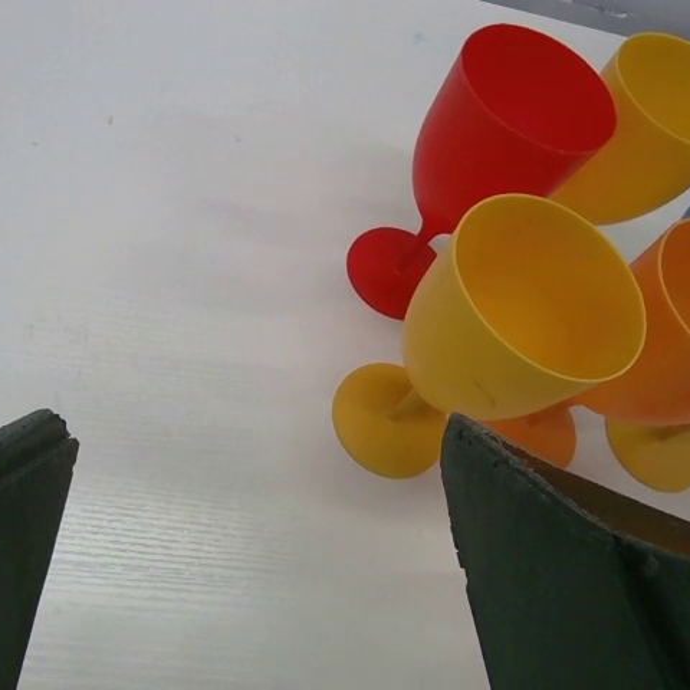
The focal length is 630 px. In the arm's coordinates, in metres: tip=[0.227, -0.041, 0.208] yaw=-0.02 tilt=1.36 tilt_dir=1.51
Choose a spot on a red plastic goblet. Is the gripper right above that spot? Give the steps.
Red plastic goblet: pixel (512, 97)
Where the gripper would land: (185, 552)
Error right in the picture ≈ 0.145 m
Error up in the picture ≈ 0.217 m
Picture right, in the arm's axes = (cos(yaw), sin(yaw)) = (cos(-0.02), sin(-0.02)) = (1.000, -0.020)
Picture up, in the arm's axes = (-sin(yaw), cos(yaw)) = (0.020, 1.000)
Move = error right * picture right + error up * picture up = 0.145 * (1.000, -0.020) + 0.217 * (0.020, 1.000) = (0.149, 0.214) m
Goal = tip + move = (0.227, -0.041) + (0.149, 0.214) = (0.376, 0.173) m
Distance to move = sqrt(0.149^2 + 0.214^2) = 0.261 m
Lined up (within 0.02 m)? 0.261 >= 0.02, so no
